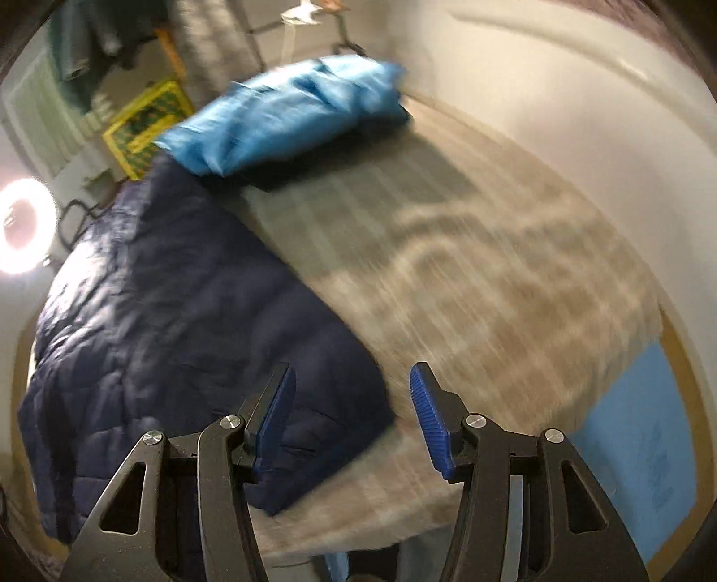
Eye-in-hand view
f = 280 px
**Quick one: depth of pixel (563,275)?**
Somewhere near 7.7in.

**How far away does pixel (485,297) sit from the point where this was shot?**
Close to 7.8in.

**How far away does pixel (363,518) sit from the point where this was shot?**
Depth: 5.1in.

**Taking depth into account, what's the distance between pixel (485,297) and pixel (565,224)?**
Estimated: 5.8in.

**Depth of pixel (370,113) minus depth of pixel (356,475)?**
It's 3.4in deeper.

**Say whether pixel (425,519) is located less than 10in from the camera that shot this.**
Yes.

